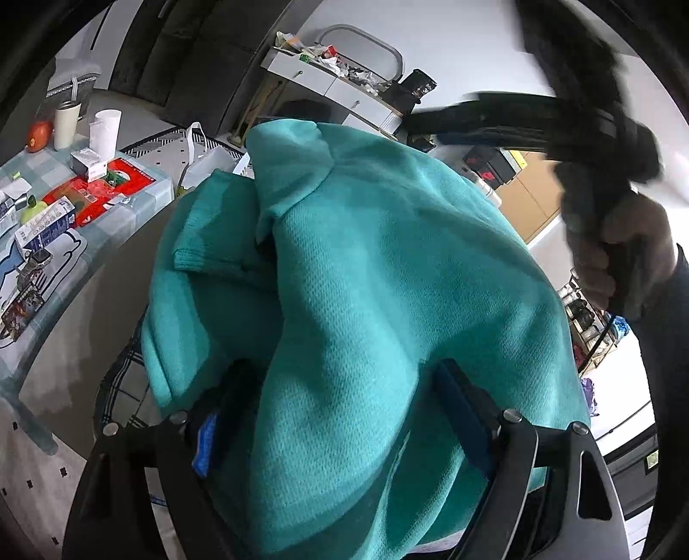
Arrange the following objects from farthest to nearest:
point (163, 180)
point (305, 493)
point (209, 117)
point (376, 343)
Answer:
point (209, 117) > point (163, 180) > point (376, 343) > point (305, 493)

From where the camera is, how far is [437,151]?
5.605ft

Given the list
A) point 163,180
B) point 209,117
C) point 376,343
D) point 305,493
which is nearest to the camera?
point 305,493

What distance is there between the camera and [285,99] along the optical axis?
4.650 feet

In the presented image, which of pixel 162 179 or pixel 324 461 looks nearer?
pixel 324 461

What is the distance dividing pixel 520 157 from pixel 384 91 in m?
0.972

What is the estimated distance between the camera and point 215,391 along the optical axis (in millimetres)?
79

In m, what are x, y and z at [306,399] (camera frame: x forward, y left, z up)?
(0.075, 0.011, -0.031)

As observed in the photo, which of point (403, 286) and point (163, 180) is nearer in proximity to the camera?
point (403, 286)

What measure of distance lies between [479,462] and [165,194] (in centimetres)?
60.1

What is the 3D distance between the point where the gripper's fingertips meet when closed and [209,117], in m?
1.720

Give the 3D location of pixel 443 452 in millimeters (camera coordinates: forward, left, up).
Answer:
(81, -37, -57)

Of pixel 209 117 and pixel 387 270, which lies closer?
pixel 387 270

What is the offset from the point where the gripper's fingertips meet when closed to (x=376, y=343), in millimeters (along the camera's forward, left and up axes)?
(-44, -11, 19)

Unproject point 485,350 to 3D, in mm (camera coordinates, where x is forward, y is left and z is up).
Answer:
(99, -59, -23)

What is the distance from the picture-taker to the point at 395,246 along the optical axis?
0.112 m

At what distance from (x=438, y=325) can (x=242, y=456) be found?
0.091m

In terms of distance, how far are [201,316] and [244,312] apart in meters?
0.019

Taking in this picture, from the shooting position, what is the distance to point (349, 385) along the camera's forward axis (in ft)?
0.249

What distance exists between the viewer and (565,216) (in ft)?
0.413

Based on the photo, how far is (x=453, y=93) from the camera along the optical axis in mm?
1365

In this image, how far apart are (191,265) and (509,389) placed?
5.57 inches

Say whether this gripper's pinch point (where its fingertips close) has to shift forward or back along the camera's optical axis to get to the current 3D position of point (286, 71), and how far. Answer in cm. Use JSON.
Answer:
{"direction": "forward", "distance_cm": 87.1}

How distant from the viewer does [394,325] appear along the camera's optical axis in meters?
0.098

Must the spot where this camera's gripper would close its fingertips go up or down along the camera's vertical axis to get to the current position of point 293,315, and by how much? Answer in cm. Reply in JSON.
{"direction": "up", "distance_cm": 2.9}

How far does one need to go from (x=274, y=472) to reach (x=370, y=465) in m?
0.029

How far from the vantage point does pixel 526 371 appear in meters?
0.090
